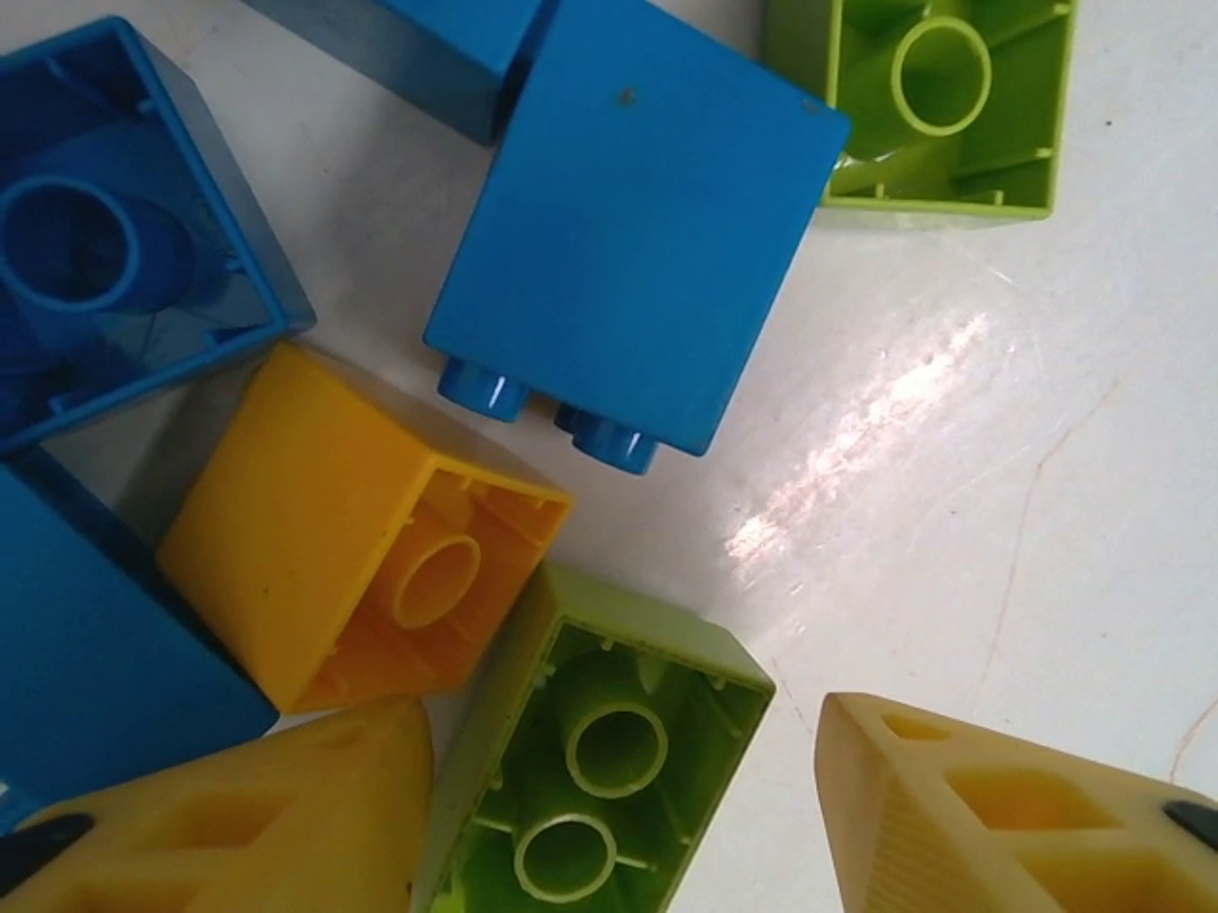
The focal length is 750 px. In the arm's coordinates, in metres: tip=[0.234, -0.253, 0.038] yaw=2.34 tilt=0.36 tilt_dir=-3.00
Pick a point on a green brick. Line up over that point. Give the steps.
Green brick: pixel (590, 754)
Going straight down, the gripper lands at: (619, 726)
Error right in the image ≈ -0.003 m
Error up in the image ≈ -0.005 m
Image right, in the arm's axes = (cos(yaw), sin(yaw)) = (cos(2.34), sin(2.34)) = (-0.696, 0.718)
Image up, in the arm's axes = (-sin(yaw), cos(yaw)) = (-0.718, -0.696)
Move = error right × image right + error up × image up = -0.003 × (-0.696, 0.718) + (-0.005) × (-0.718, -0.696) = (0.006, 0.001) m
New position = tip + move = (0.234, -0.253) + (0.006, 0.001) = (0.240, -0.252) m
Length of the move = √(0.006² + 0.001²) = 0.006 m
Lined up before the move (within 0.02 m)? 0.006 < 0.02, so yes
